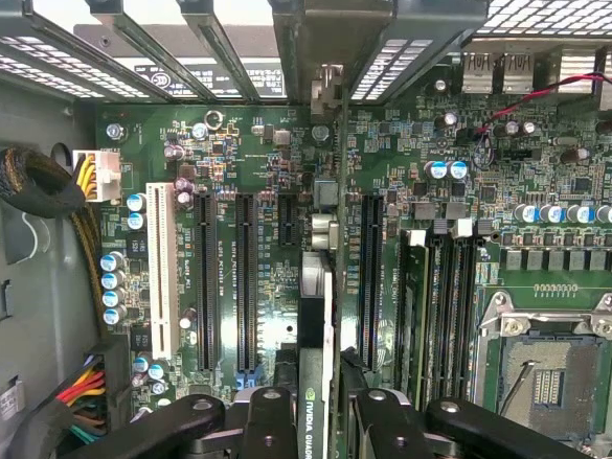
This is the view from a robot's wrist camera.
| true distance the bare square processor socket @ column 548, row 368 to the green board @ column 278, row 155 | 177 mm. |
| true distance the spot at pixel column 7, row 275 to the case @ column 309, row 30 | 141 mm. |
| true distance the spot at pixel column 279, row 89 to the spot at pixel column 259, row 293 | 99 mm. |
